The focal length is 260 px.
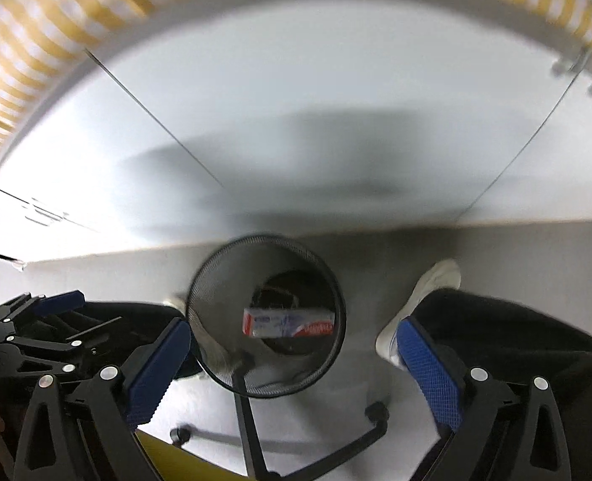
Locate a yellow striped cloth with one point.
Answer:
(16, 58)

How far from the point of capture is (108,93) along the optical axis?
0.150 meters

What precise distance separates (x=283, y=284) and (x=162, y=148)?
45.7 cm

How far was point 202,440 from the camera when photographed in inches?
21.48

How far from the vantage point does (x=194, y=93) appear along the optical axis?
0.179 m

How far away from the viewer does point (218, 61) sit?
0.150m

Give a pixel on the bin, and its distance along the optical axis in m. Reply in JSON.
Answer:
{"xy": [266, 318], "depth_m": 0.485}

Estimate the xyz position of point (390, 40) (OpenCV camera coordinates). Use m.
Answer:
(0.066, -0.140, 0.131)

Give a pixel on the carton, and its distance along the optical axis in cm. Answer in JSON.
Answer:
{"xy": [286, 323], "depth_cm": 49.2}

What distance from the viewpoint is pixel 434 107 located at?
0.196 metres

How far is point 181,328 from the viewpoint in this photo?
0.102 meters

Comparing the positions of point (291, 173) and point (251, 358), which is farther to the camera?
point (251, 358)

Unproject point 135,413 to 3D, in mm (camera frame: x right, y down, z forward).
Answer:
(-50, 53, 55)

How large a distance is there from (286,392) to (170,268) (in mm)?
528

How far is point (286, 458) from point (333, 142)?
0.711 metres

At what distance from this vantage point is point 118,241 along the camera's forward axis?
614 millimetres

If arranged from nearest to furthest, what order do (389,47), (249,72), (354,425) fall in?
1. (389,47)
2. (249,72)
3. (354,425)

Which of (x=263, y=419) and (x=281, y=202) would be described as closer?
(x=281, y=202)

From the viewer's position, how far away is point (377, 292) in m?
0.564

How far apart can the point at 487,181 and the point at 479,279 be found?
30.3 cm
